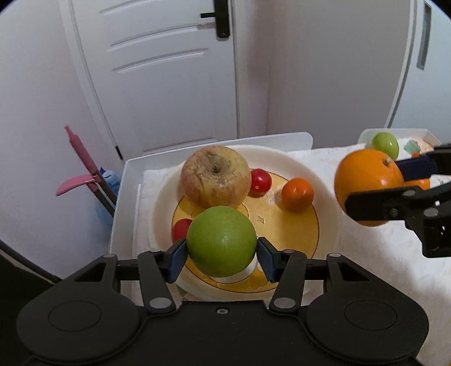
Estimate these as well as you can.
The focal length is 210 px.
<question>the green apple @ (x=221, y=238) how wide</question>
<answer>around 1.9 in</answer>
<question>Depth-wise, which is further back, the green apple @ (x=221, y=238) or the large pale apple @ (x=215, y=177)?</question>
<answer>the large pale apple</answer>
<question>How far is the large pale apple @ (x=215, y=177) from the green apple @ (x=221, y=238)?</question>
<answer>around 3.1 in</answer>
